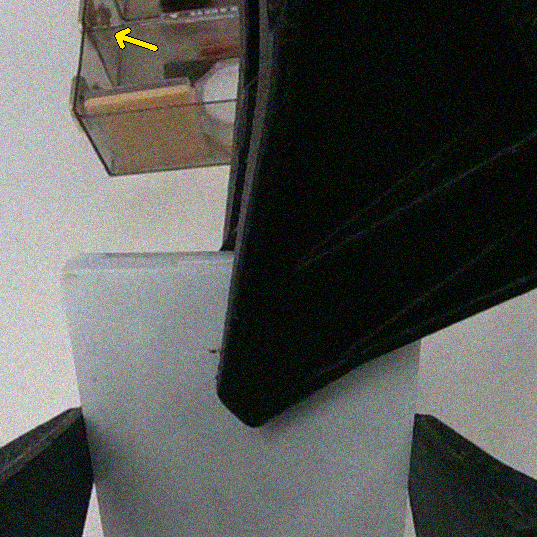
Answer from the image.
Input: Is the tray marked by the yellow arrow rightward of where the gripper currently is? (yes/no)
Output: no
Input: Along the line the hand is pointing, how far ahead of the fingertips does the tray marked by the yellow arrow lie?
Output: 0.41 meters
